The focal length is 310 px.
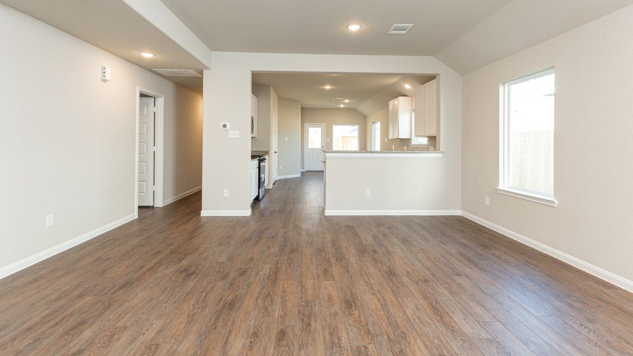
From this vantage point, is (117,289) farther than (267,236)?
No

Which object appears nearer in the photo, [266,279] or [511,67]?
[266,279]

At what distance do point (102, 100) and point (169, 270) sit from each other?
2.50 m

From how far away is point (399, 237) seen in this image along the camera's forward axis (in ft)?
12.3

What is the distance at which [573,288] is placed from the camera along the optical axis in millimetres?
2367

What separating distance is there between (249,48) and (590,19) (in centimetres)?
386

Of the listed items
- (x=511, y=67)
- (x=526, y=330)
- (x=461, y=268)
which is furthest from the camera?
(x=511, y=67)

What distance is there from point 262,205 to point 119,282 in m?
3.36

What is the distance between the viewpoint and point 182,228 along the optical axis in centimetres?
411

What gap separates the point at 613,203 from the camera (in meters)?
2.51

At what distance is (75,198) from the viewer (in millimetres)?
3400

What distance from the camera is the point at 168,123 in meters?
5.80

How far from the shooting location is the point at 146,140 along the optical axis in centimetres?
541

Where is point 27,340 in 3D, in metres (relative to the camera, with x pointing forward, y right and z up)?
(1.67, -1.55, -0.87)

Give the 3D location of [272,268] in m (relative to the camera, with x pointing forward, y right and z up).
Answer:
(2.73, -0.39, -0.80)

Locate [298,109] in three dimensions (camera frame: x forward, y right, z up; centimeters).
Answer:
(1024, -59, 226)

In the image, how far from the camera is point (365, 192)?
5055 mm

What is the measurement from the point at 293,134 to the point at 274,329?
8.75 m

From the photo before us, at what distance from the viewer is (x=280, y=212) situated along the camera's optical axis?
512cm

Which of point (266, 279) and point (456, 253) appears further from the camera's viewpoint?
point (456, 253)

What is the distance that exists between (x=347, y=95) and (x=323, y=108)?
3.11 meters

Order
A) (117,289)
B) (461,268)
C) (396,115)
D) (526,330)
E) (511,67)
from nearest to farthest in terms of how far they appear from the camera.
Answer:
(526,330)
(117,289)
(461,268)
(511,67)
(396,115)

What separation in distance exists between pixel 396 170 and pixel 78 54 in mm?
4398
